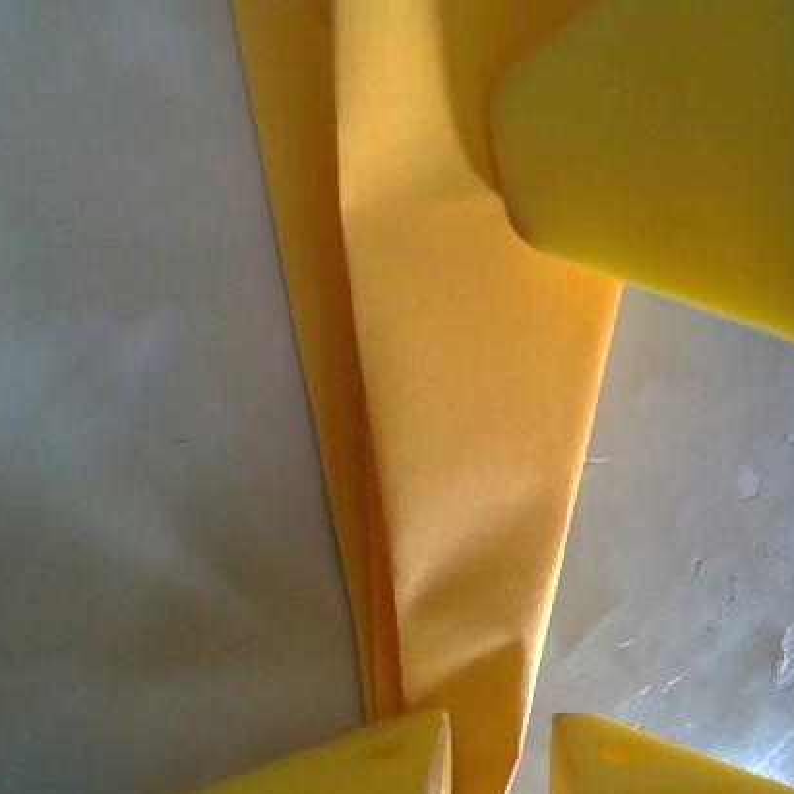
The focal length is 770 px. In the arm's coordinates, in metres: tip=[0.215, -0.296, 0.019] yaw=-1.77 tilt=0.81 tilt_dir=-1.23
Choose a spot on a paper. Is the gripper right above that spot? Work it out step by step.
Paper: pixel (469, 446)
Where the gripper would land: (496, 747)
Error right in the image ≈ -0.005 m
Error up in the image ≈ 0.038 m
Image right, in the arm's axes = (cos(yaw), sin(yaw)) = (cos(-1.77), sin(-1.77)) = (-0.198, -0.980)
Image up, in the arm's axes = (-sin(yaw), cos(yaw)) = (0.980, -0.198)
Move = error right × image right + error up × image up = -0.005 × (-0.198, -0.980) + 0.038 × (0.980, -0.198) = (0.038, -0.003) m
New position = tip + move = (0.215, -0.296) + (0.038, -0.003) = (0.253, -0.299) m
Distance to move = √(0.038² + (-0.003)²) = 0.038 m
Lined up (within 0.02 m)? 0.038 ≥ 0.02, so no
